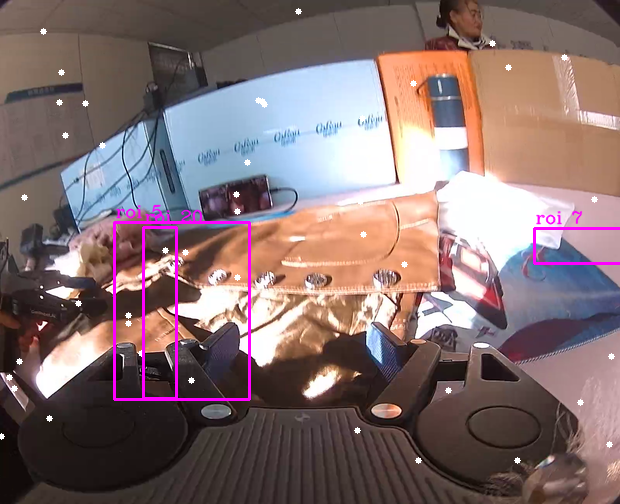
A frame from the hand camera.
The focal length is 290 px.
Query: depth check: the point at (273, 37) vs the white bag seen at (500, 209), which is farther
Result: The point at (273, 37).
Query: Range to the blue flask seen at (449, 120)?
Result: 43.7 centimetres.
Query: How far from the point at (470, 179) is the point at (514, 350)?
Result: 37.6 centimetres.
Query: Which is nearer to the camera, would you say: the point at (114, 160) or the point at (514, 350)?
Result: The point at (514, 350).
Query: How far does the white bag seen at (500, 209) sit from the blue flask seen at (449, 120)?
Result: 23.5 centimetres.
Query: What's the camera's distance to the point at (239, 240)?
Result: 40.5 centimetres.
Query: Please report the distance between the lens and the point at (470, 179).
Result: 42.0 centimetres.
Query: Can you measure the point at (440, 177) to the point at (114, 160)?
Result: 78.4 centimetres.
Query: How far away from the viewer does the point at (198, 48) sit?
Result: 337.7 centimetres.
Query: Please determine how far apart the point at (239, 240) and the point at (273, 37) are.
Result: 428.4 centimetres.
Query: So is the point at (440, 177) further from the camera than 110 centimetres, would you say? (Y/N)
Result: N.
